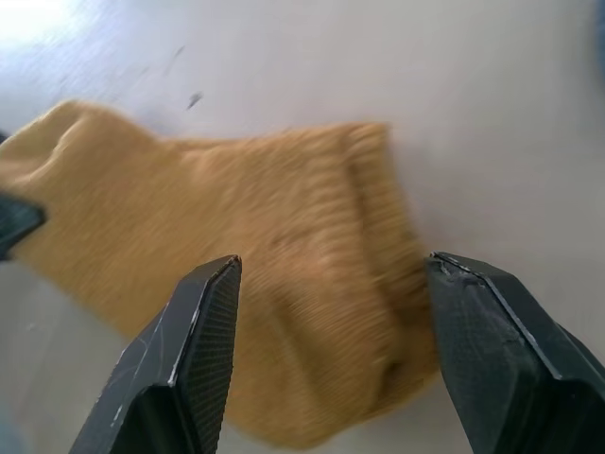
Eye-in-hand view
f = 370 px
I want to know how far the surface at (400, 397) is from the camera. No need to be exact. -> 0.09 m.
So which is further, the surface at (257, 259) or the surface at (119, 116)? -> The surface at (119, 116).
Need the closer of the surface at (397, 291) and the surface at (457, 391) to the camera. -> The surface at (457, 391).
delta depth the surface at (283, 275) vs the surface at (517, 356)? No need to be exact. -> 0.04 m.
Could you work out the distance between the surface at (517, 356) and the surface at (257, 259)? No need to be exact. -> 0.07 m.
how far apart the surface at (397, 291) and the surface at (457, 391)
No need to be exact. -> 0.03 m.
